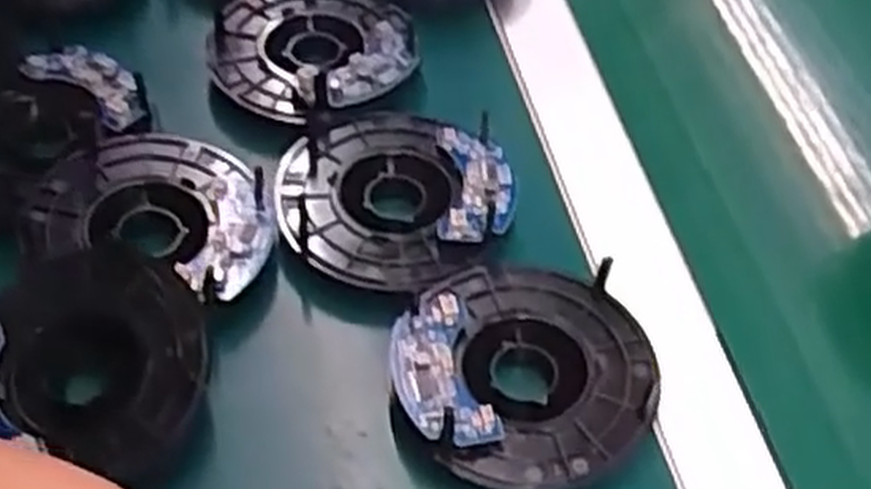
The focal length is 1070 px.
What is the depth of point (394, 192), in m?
0.460
